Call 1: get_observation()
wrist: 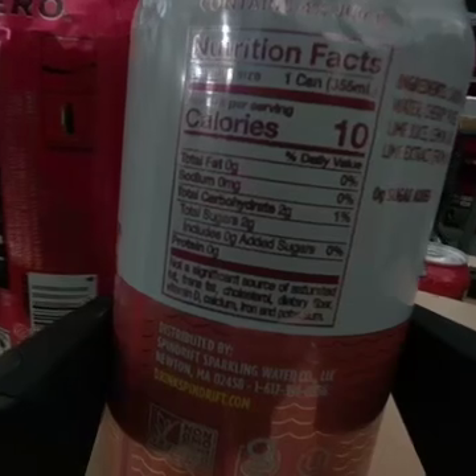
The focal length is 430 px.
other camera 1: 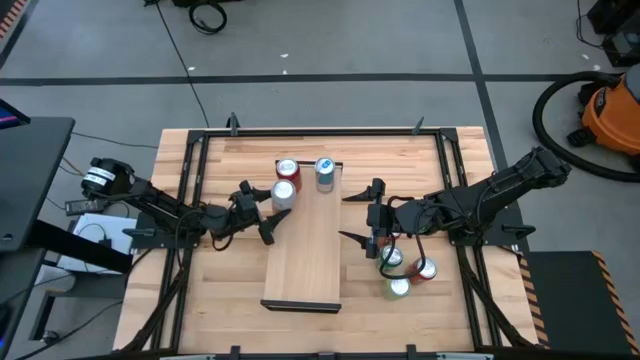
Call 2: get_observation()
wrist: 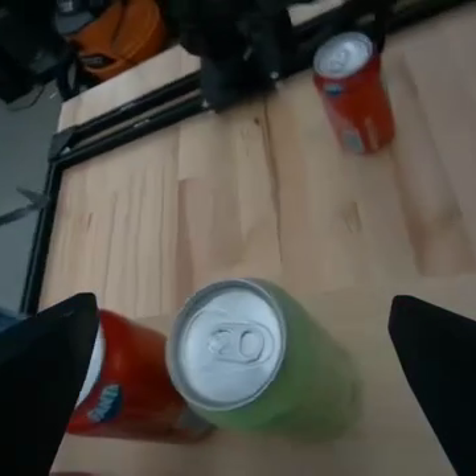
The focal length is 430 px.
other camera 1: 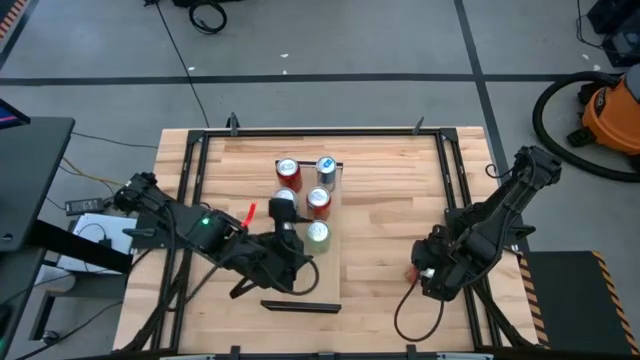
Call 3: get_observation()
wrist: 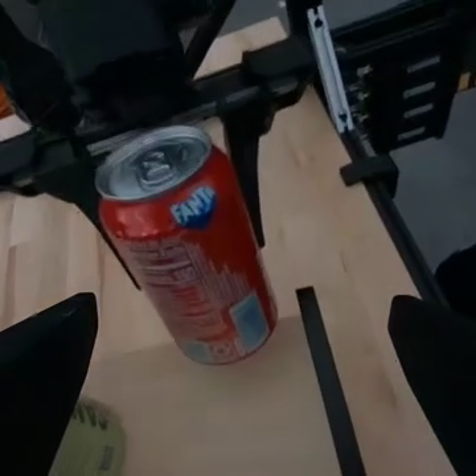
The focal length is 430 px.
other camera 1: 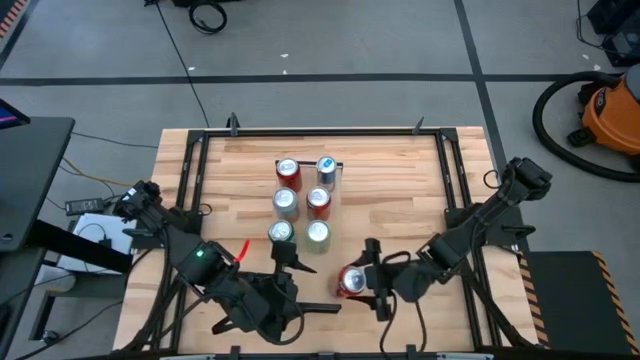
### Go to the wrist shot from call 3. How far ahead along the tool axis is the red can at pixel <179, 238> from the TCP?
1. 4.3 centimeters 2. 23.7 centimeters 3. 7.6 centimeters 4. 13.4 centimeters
3

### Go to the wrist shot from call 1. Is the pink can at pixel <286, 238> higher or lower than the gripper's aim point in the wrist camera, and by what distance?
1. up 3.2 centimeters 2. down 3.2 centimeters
1

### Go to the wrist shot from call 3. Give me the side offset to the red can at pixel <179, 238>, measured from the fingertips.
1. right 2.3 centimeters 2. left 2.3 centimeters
2

